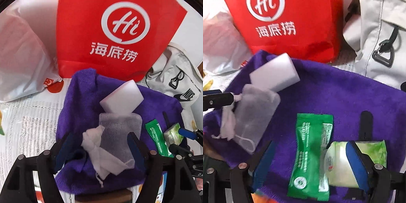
How far is the red paper bag near [289, 15] from where the picture was taken in metres? Round it.
Around 0.17 meters

the white sponge block near [275, 73] or the green sachet near [312, 153] nearer to camera
The green sachet

From the viewpoint of this shot, is the spot at pixel [392, 101] under 0.1 meters away? Write 1 for yes and 0 for no.
0

